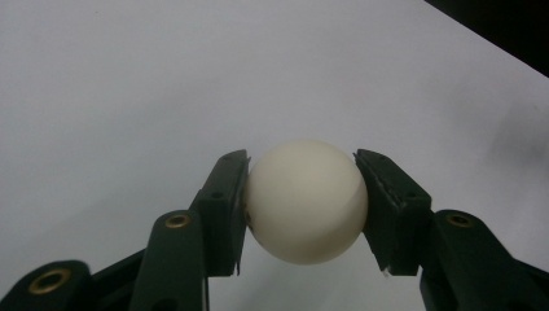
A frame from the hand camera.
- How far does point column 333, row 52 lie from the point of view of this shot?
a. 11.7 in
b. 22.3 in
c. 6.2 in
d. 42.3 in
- a
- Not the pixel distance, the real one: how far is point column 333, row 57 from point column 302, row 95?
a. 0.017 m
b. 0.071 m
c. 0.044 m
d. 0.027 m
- b
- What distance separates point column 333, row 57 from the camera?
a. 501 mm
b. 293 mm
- b
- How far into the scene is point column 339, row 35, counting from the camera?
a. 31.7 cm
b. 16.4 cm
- a
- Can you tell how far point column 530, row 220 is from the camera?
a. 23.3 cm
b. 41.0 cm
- a
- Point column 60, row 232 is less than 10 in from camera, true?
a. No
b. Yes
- b
